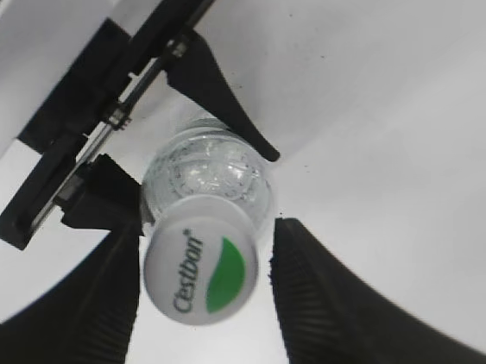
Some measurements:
Do you know how far the fingertips are from the cap at (200, 271)? Report lengths in m. Answer in a sentence. The distance separating the cap at (200, 271) from the fingertips is 0.015 meters.
